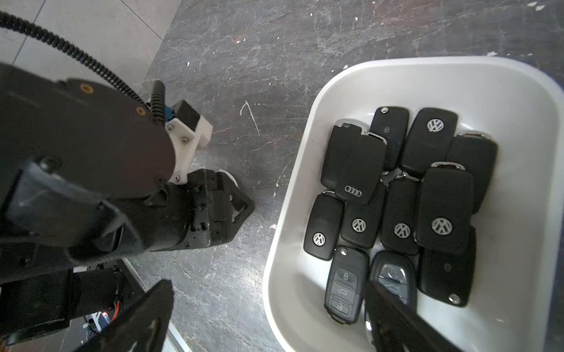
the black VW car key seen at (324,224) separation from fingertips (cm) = 13
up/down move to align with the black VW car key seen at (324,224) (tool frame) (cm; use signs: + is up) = -5
